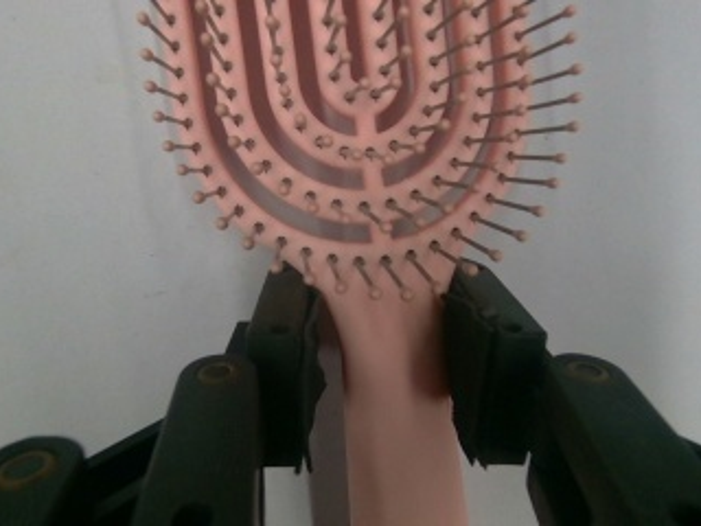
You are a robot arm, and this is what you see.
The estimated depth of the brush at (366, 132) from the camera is 8.0 centimeters.
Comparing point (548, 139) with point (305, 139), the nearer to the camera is point (305, 139).
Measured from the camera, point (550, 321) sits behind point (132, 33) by 2.3 centimeters.
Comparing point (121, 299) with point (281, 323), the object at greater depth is point (121, 299).
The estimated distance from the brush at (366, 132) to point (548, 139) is 5.3 centimeters.
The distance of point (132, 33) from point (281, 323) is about 7.0 centimeters.
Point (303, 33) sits 7.7 centimeters from the camera.
